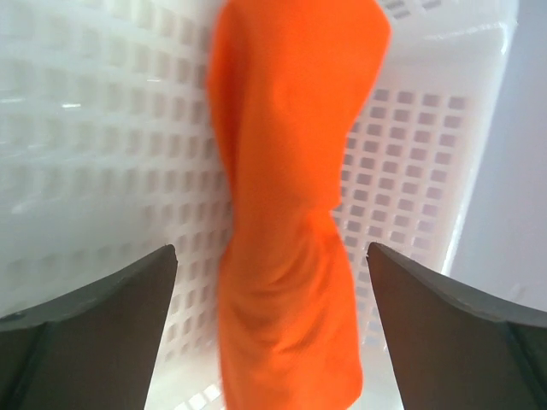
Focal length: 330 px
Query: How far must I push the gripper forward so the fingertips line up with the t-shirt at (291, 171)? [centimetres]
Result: About 1.7 cm
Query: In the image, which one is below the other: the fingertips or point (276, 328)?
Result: Point (276, 328)
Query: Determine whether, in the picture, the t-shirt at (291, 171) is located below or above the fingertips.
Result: Above
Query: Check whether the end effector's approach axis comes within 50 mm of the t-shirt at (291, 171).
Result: Yes
